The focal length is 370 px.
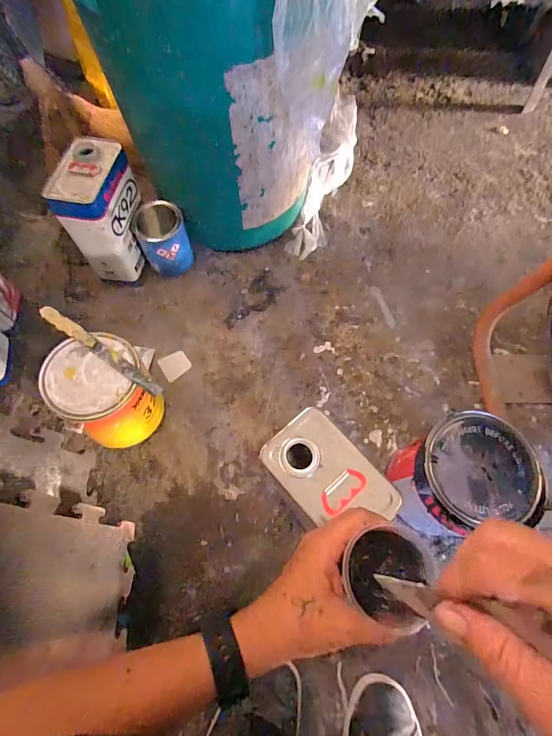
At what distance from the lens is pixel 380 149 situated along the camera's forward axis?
1.04 m

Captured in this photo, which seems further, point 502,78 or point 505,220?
point 502,78

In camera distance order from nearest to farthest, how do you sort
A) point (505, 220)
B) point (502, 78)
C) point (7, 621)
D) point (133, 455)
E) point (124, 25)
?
point (7, 621)
point (124, 25)
point (133, 455)
point (505, 220)
point (502, 78)

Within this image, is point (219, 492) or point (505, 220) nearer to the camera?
point (219, 492)

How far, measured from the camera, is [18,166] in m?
0.85

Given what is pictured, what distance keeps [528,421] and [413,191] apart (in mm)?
643

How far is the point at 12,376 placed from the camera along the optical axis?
28.26 inches

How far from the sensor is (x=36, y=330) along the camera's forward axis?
0.76 meters

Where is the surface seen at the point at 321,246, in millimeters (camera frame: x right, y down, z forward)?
(110, -298, 904)

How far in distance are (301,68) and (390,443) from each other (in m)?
0.63

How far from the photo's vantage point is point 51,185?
0.67 m

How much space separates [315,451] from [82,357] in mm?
414

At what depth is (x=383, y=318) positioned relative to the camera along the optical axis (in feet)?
2.73

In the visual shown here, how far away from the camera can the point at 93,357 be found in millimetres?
608

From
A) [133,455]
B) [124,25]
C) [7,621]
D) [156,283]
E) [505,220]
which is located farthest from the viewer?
[505,220]

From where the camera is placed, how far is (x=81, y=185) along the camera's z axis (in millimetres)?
679

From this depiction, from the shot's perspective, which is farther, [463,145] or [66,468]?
[463,145]

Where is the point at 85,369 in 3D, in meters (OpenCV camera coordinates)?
(-0.312, 0.002, 0.598)

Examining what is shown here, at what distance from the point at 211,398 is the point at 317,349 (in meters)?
0.25

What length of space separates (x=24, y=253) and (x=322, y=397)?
73.3cm

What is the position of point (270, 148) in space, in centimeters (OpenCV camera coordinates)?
(-1.0, -39.6, 66.7)

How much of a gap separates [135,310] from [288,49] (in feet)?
1.88

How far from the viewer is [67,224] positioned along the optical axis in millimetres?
709
